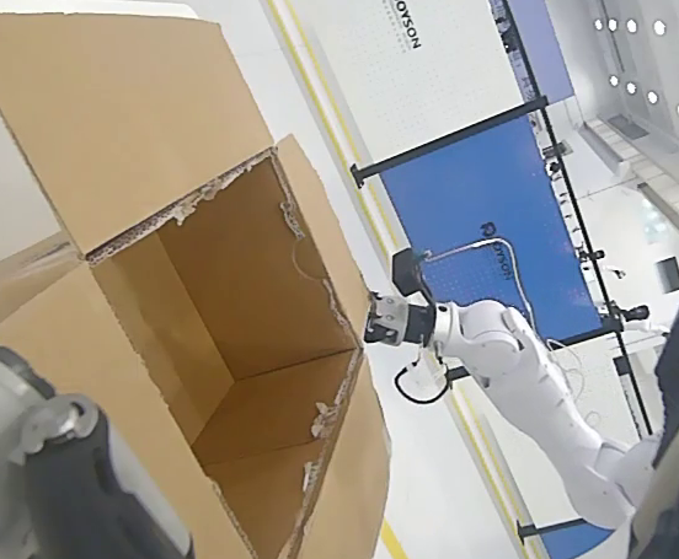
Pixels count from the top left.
Can you see whether the spot at <592, 93> or the spot at <113, 49> is farther from the camera? Answer: spot at <592, 93>
Who's closer to the camera, the spot at <290, 30> or the spot at <174, 152>? Answer: spot at <174, 152>
Who's farther from the camera here, the spot at <470, 0> or the spot at <20, 234>? Answer: spot at <470, 0>
Check: the spot at <429, 535> nearer than 5 metres to camera? True or false? Answer: True
Distance from the spot at <113, 49> to the spot at <429, 535> in m? Number only. Answer: 2.79
